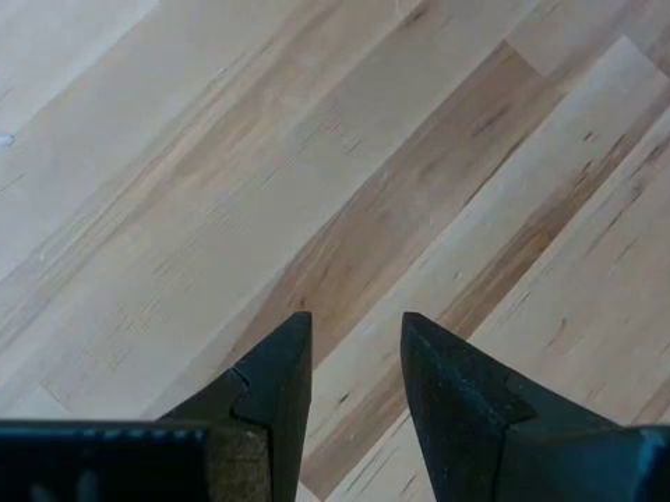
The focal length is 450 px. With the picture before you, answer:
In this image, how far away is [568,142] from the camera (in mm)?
236

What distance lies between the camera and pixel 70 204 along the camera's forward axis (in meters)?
0.206

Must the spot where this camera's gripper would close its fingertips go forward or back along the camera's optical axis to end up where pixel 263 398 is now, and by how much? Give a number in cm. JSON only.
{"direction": "back", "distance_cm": 4.6}

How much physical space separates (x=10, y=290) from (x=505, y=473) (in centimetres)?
22.1

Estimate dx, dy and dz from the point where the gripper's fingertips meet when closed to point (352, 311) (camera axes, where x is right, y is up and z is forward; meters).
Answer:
(0.001, -0.009, 0.106)

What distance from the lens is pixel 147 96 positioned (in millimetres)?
215

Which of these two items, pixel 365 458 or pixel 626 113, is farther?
pixel 626 113

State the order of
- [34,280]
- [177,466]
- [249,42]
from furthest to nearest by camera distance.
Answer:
[249,42], [34,280], [177,466]

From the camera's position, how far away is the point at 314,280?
215mm

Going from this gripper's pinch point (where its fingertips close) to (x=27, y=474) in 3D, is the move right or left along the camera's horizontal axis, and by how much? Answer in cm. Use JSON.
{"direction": "left", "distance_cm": 3.1}

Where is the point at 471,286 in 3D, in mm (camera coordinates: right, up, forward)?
(66, -17, 223)

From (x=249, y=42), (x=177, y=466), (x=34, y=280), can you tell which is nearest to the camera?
(x=177, y=466)

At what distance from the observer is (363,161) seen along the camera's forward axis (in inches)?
8.78

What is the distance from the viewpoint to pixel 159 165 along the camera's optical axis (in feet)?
0.696

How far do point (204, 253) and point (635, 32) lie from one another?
0.837 feet

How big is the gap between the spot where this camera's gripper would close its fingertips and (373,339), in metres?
0.109

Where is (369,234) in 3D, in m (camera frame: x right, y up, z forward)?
(0.016, 0.008, 0.220)

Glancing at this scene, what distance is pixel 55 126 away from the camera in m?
0.208

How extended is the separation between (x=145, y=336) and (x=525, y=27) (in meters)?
0.247

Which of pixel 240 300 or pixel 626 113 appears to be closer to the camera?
pixel 240 300

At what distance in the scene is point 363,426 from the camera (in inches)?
8.31

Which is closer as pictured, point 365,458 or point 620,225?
point 365,458

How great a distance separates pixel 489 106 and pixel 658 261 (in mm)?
118

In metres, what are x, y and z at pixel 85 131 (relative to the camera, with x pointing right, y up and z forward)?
(-0.118, 0.057, 0.210)

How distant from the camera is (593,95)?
0.240 meters

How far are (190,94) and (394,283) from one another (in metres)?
0.135

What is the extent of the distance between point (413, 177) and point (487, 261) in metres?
0.055
